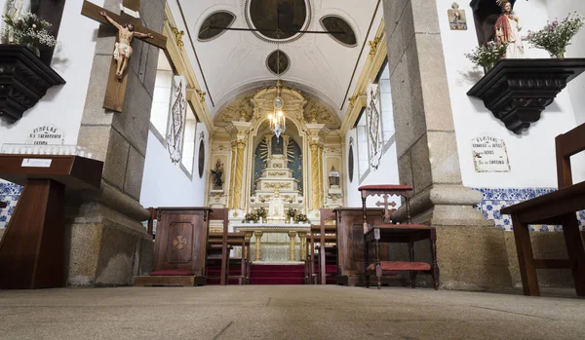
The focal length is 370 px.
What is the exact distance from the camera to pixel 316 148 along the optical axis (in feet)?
38.6

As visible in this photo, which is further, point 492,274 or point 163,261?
point 163,261

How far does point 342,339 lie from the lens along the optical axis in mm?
703

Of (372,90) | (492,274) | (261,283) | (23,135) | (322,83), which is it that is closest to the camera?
(492,274)

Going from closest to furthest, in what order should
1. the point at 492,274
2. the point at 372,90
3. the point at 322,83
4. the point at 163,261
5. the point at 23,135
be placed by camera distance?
the point at 492,274, the point at 23,135, the point at 163,261, the point at 372,90, the point at 322,83

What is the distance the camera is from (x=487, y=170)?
12.1 feet

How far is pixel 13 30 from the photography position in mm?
3734

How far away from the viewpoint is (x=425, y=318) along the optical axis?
3.41ft

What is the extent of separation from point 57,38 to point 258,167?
8075mm

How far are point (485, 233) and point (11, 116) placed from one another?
4762 millimetres

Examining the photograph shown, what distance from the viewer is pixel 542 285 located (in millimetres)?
3287

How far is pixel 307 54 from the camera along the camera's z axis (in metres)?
10.5

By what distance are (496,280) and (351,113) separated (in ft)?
25.2

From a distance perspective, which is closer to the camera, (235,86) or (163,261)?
(163,261)

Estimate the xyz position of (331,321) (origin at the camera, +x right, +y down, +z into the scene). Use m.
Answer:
(0.10, 0.40, 0.96)

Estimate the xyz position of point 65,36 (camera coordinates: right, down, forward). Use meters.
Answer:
(-2.53, -1.49, 4.08)

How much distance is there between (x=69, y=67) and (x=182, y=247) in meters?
2.40

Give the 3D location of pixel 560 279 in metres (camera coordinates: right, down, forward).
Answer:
(2.44, 0.99, 3.33)

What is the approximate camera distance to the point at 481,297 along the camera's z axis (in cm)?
203

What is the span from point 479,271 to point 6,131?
479 centimetres

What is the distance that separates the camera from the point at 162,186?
7.23 m

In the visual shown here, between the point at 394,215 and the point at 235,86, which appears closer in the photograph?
the point at 394,215

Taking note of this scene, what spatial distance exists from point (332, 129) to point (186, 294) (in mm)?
10455
